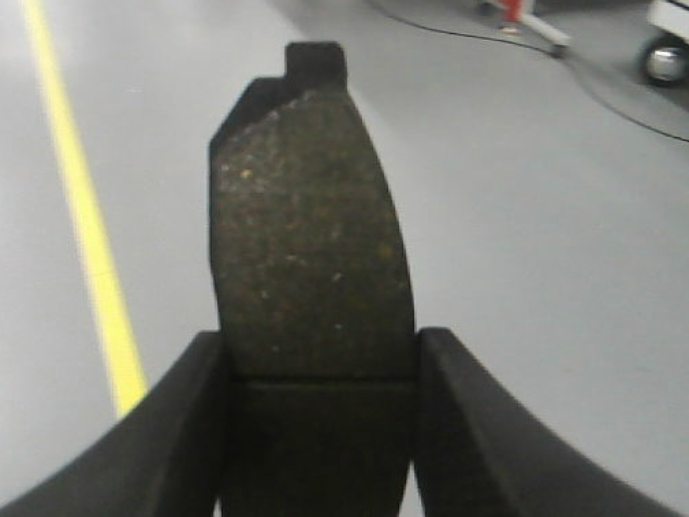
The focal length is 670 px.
Q: Of the two, the spot at pixel 440,261 and the spot at pixel 577,186, which is closest to the camera? Reply in plain English.
A: Should be the spot at pixel 440,261.
Q: Please report the distance between the lens and the spot at pixel 350,115. Reply in plain English.
A: 0.4 ft or so.
Q: Which of the spot at pixel 327,58 or the spot at pixel 686,174 is the shorter distance from the camera? Reply in plain English.
A: The spot at pixel 327,58, it seems.
Q: Find the distance between the spot at pixel 3,245 and the camera. Reply in plain English.
A: The depth is 5.3 ft.
Q: how far between the spot at pixel 3,245 and the spot at pixel 327,58
Reply in plain English.
A: Close to 5.6 ft.
Q: So how far away from us is the spot at pixel 425,77 in this picture? Reply in plain English.
A: That's 8.3 ft.
